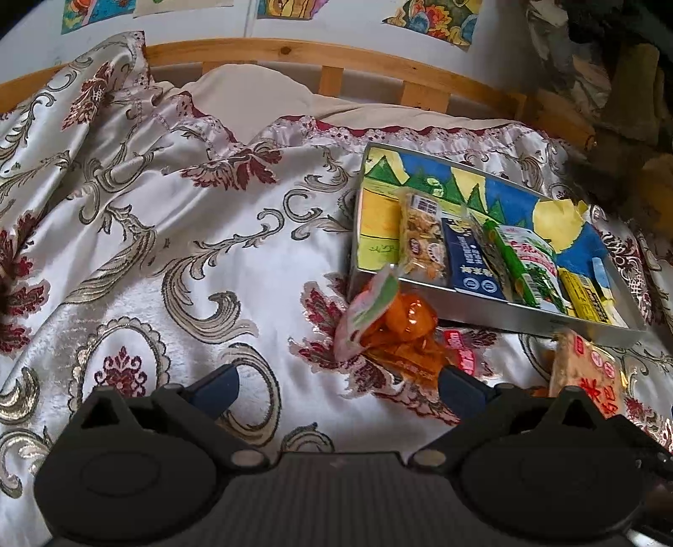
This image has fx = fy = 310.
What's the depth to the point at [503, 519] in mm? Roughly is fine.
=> 37
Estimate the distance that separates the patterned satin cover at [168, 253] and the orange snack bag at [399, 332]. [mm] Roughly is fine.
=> 180
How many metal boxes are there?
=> There is one metal box.
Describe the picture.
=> A black gripper is held over a shiny patterned bed cover, with an open metal box of packaged snacks and a few more packets lying beside it.
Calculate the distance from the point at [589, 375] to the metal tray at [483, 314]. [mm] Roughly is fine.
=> 102
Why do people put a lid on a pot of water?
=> A lid traps heat, so the water boils faster.
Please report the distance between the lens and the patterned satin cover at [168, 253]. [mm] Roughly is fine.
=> 213
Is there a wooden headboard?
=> Yes, there is a wooden headboard at the back.
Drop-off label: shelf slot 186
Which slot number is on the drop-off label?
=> Slot 186
